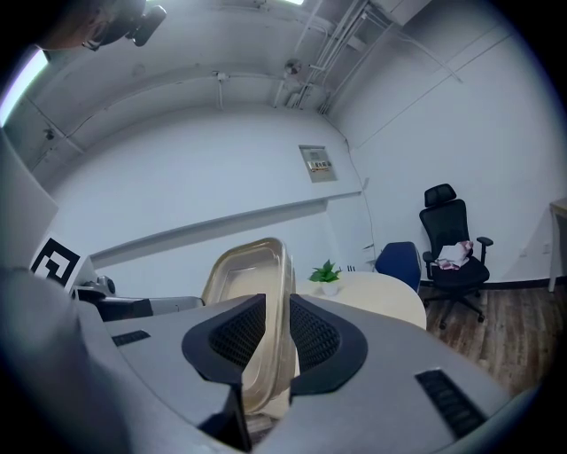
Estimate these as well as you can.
Query: Of the two, the container located at (252, 278) and the surface at (169, 187), which is closest to the camera?
Result: container located at (252, 278)
Query: Checking: how far is the container located at (252, 278) from the surface at (169, 187), in cm?
Result: 135.7
Query: Looking at this photo, what's the depth of the surface at (185, 260), in cm?
Result: 106.0
Query: What's the camera's distance to the surface at (254, 260), in cm?
Result: 15.4
Query: Of the surface at (374, 245) and the surface at (178, 137), which is a longer way from the camera?
Result: surface at (374, 245)
Query: From the camera, how far is the surface at (346, 141), in cm?
Result: 172.5
Query: Tell me how far into the scene the surface at (308, 271) sits, measured from the camera. [cm]
Result: 141.6
Query: Checking: how far is the surface at (374, 245) from the surface at (308, 271), in cm?
Result: 107.6
